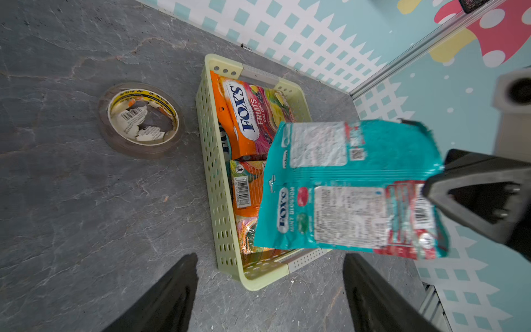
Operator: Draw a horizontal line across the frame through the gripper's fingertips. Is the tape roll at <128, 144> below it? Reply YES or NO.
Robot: NO.
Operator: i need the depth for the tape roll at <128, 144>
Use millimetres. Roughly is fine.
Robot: I'd estimate 231 millimetres.
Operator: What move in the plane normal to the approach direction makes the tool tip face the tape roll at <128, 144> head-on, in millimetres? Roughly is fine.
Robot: Move 174 millimetres left and 1 millimetre up to align with the tape roll at <128, 144>.
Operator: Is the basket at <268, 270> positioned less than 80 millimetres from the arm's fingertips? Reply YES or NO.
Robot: NO.
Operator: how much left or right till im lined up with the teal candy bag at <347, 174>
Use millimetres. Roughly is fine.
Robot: About 74 millimetres right.
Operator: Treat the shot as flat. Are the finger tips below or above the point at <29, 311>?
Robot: In the shot, the finger tips are above the point at <29, 311>.
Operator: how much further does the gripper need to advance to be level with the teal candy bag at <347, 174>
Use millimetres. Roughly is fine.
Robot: 86 millimetres more.
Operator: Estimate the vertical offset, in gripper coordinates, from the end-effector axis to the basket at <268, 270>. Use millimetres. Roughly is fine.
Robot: In the gripper's own frame, the vertical correction needed to align with the basket at <268, 270> is 119 millimetres down.
